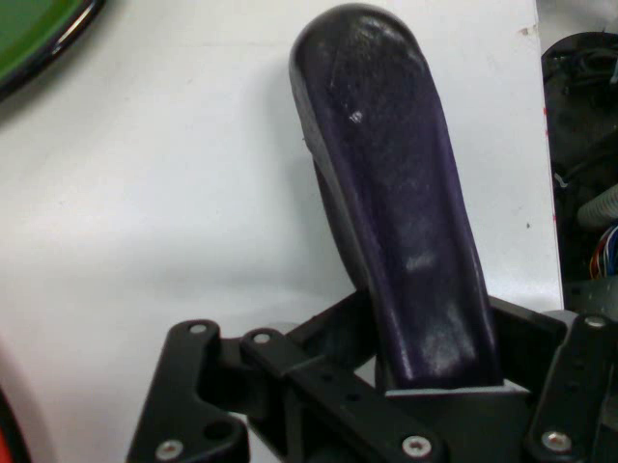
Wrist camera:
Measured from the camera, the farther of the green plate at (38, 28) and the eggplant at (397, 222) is the green plate.
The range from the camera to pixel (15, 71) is 196 millimeters.
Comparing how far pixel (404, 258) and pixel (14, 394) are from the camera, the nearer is pixel (404, 258).
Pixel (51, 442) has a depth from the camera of 185 millimeters.
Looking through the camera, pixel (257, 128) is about 204 millimeters away.
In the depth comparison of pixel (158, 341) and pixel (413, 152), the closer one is pixel (413, 152).
